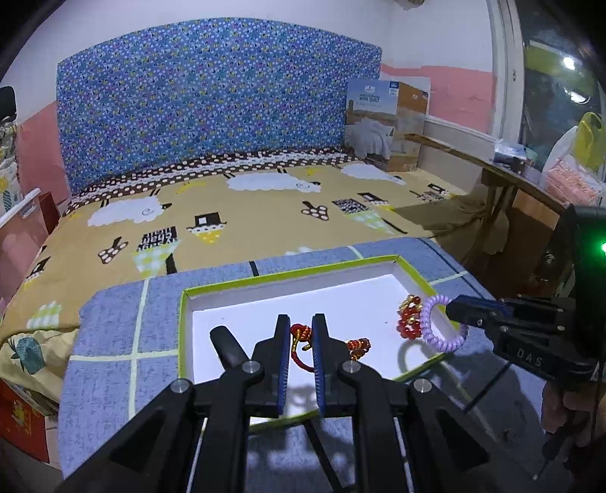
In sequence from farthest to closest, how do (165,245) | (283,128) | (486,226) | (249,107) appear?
(283,128) > (249,107) > (486,226) > (165,245)

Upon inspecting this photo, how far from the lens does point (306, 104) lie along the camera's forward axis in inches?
44.28

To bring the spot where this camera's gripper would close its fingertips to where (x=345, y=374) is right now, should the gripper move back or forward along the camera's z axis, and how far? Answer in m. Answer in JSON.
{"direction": "back", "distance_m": 0.059}

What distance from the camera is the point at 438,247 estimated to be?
39.1cm

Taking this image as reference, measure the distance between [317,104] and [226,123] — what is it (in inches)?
21.43

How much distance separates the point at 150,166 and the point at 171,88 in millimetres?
425

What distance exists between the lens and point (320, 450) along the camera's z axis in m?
0.14

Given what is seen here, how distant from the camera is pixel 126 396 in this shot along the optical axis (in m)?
0.15

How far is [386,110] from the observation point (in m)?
0.96

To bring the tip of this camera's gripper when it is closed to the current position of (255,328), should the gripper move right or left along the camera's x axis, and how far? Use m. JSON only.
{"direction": "left", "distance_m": 0.047}

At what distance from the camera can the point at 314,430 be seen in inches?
6.02

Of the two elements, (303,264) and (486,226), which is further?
(486,226)

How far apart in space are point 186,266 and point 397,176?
1.08 metres

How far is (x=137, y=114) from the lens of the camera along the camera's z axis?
0.77 metres

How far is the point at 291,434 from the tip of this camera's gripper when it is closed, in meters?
0.11

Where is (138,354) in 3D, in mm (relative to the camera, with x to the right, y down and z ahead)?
(-171, 99, 189)

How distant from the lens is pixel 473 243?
660 mm

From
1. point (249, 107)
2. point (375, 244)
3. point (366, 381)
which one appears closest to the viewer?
point (366, 381)

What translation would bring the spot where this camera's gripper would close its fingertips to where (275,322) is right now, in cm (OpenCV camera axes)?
(-2.6, 3.1, 11.4)

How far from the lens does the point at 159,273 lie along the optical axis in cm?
37.9

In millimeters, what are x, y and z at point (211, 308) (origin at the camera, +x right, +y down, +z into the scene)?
(-101, 55, 252)

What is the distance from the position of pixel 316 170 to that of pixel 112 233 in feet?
2.85

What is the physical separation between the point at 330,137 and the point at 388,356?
1407 mm

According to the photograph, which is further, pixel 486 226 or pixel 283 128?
pixel 283 128

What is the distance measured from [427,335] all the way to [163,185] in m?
1.00

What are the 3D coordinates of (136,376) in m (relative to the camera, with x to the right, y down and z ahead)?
(-0.162, 0.115, 0.168)
